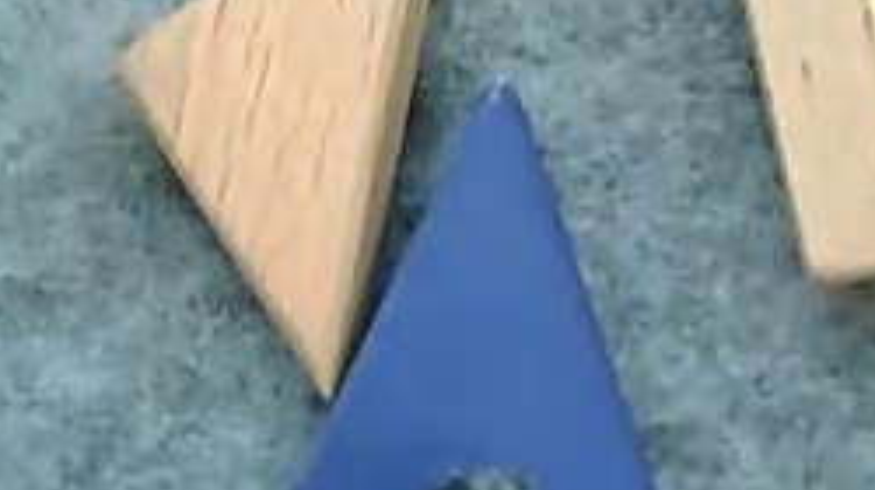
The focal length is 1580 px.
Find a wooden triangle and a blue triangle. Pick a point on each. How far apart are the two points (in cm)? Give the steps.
Wooden triangle: pixel (271, 85), depth ≈ 13.1 cm
Blue triangle: pixel (481, 372), depth ≈ 12.8 cm
Difference across the image ≈ 3.0 cm
Depth difference = 13.1 - 12.8 = 0.3 cm
Total distance = √(difference across the image² + depth difference²) = √(3.0² + 0.3²) = 3.0 cm
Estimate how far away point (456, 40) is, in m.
0.139
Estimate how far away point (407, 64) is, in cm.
13.3
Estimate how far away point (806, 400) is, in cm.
13.3
